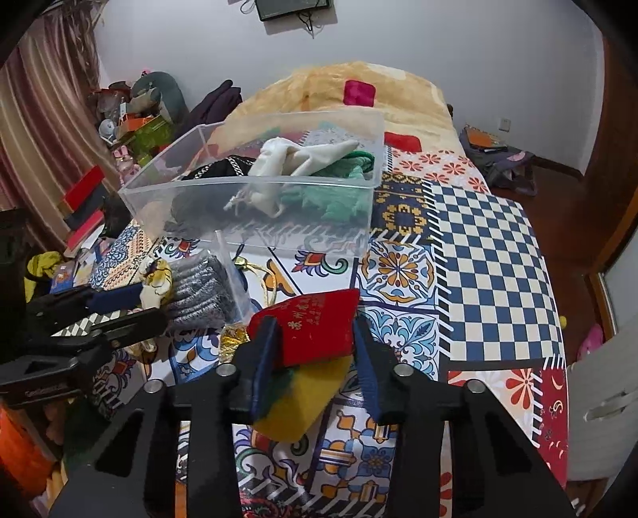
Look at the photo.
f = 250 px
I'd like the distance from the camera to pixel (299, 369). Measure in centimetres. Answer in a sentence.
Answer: I'd estimate 10.4 cm.
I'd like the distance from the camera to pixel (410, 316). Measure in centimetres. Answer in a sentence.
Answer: I'd estimate 16.1 cm.
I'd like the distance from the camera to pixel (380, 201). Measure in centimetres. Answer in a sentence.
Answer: I'd estimate 23.7 cm.
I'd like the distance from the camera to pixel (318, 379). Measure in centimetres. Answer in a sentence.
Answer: I'd estimate 10.3 cm.
